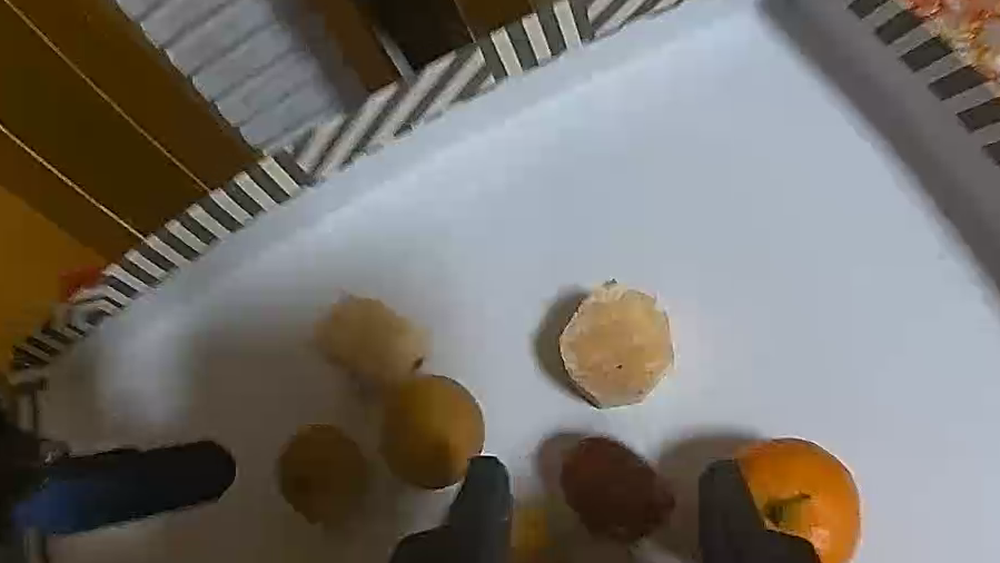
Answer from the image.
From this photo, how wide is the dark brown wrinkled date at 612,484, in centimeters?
Just about 2.7 cm.
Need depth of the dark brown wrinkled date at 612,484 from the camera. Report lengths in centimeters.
Depth: 15.2 cm.
